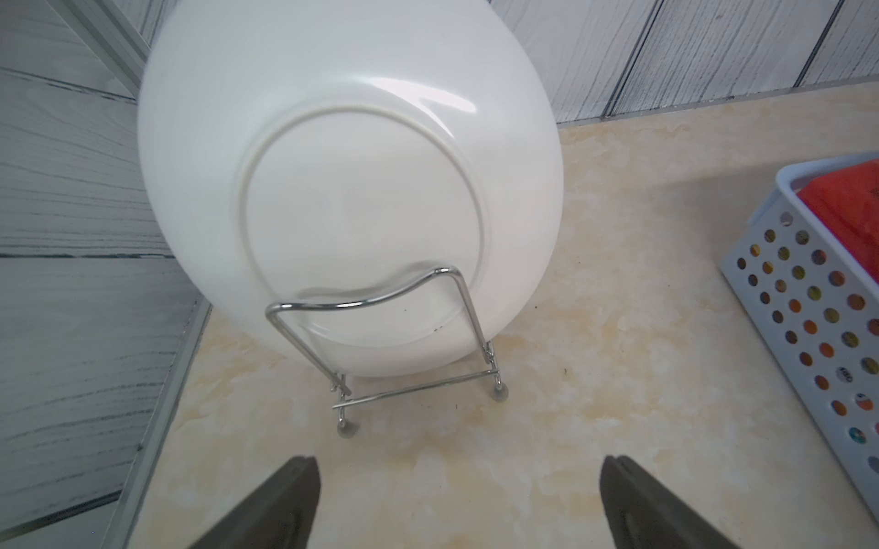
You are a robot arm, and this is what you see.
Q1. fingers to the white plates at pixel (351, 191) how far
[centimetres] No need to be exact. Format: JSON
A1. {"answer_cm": 10}

